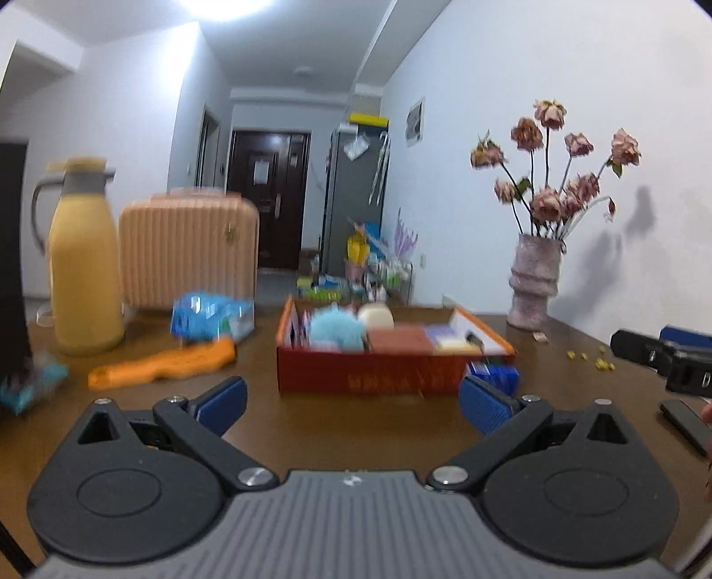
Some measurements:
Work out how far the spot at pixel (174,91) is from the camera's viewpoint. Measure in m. 2.228
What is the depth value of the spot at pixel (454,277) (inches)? 67.4
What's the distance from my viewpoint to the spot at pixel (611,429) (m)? 0.069
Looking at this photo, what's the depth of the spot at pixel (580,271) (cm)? 83.0
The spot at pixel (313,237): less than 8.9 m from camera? yes
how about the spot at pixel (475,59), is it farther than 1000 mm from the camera yes
